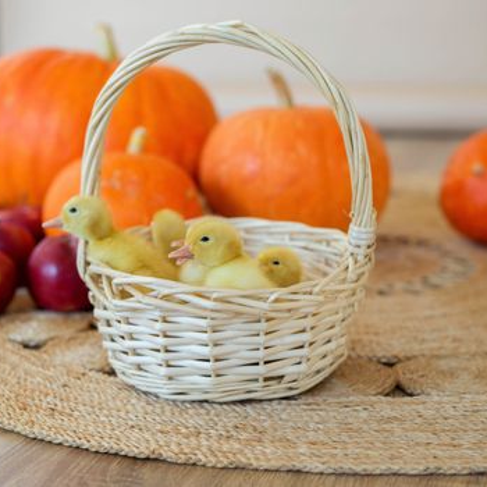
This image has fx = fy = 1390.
Check whether the width of the basket handle is under 0.3 m. (Y/N) Y
I'm wondering whether the small orange pumpkin @ 287,164 is less wide than 0.5 m. (Y/N) Y
Before the grasp: does the wicker basket fit within a 0.14 m grip aperture? (Y/N) N
Which of the small orange pumpkin @ 287,164 and the wicker basket is the camera farther from? the small orange pumpkin
